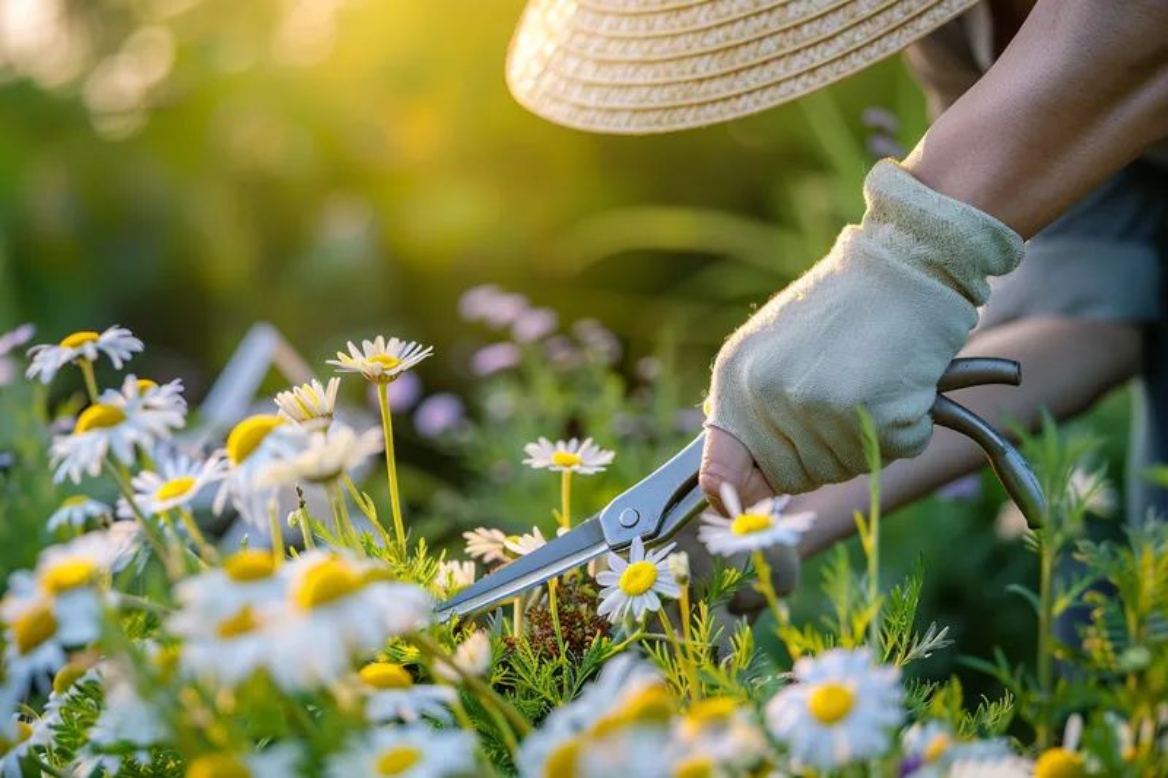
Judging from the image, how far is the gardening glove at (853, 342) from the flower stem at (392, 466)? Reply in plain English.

Around 180 mm.

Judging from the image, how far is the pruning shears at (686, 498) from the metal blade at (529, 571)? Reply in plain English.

approx 69 mm

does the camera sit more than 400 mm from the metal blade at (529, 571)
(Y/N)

Y.

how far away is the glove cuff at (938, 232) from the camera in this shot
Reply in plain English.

Close to 616 mm.

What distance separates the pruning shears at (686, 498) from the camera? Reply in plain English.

That's 670 mm.

